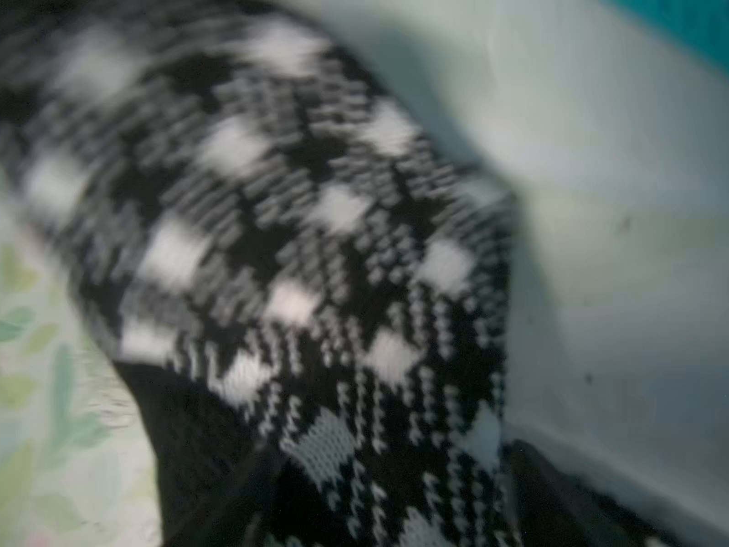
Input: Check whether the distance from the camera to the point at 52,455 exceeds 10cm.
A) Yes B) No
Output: A)
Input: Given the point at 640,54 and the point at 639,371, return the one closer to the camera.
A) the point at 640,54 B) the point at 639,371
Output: B)
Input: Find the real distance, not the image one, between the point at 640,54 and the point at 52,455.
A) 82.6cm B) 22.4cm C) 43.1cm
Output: C)
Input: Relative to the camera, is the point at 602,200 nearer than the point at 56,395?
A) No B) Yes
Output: B)
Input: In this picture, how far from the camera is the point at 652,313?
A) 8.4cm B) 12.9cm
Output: B)
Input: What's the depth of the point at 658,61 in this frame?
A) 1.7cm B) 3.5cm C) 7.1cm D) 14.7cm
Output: D)
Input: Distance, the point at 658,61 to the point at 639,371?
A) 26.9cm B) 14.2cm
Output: B)
